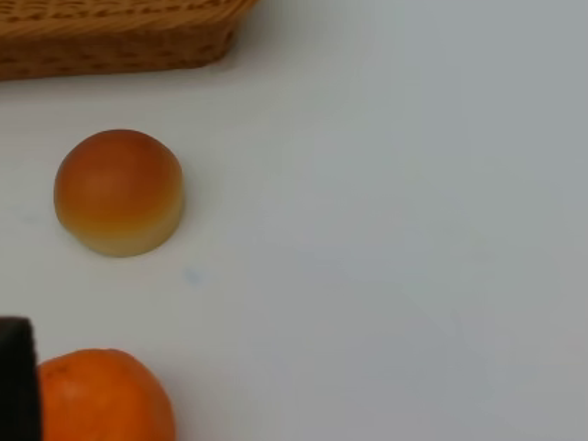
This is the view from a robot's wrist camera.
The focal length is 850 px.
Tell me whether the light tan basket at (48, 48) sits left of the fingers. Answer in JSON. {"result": true}
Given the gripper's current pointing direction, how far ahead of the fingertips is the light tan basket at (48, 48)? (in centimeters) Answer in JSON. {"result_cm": 39.6}
